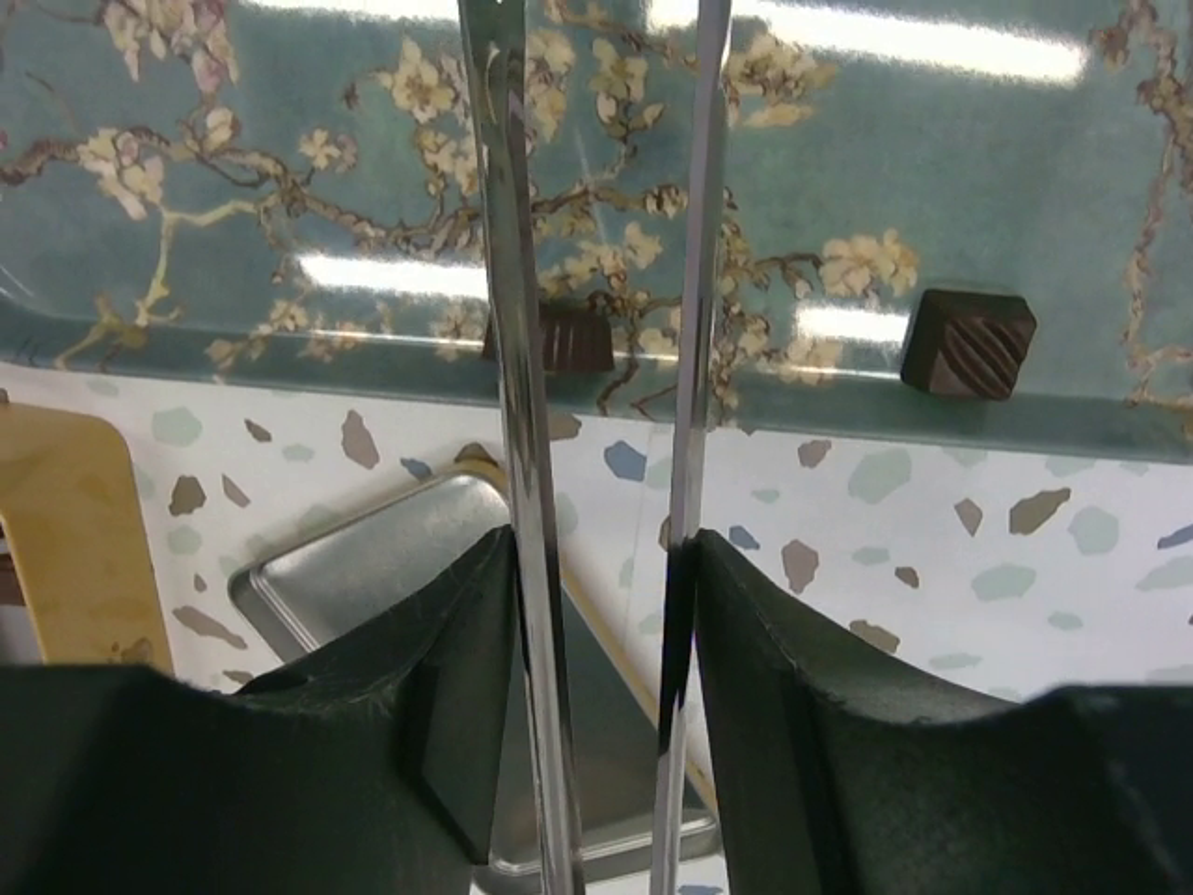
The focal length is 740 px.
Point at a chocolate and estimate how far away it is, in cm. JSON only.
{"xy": [972, 336], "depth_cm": 18.4}
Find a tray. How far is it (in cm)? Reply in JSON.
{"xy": [237, 181], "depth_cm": 20.4}
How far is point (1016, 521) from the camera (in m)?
0.228
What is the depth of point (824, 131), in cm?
18.0
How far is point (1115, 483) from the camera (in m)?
0.218
